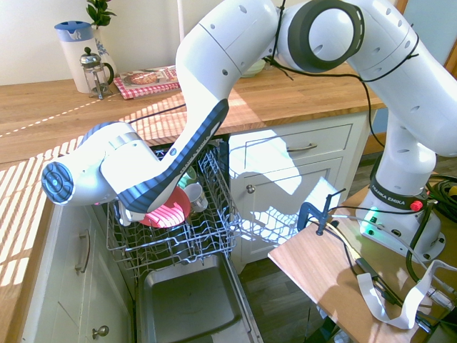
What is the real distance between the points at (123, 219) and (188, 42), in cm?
40.5
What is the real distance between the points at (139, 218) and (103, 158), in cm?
23.9
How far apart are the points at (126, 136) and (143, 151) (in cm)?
3.8
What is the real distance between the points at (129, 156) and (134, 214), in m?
0.22
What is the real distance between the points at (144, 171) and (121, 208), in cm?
20.0
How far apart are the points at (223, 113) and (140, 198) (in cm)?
19.5
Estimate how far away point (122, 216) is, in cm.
62.8
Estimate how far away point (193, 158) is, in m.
0.48
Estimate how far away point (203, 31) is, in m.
0.41
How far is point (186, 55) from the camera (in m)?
0.42
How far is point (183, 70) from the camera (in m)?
0.43
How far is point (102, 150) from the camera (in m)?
0.47
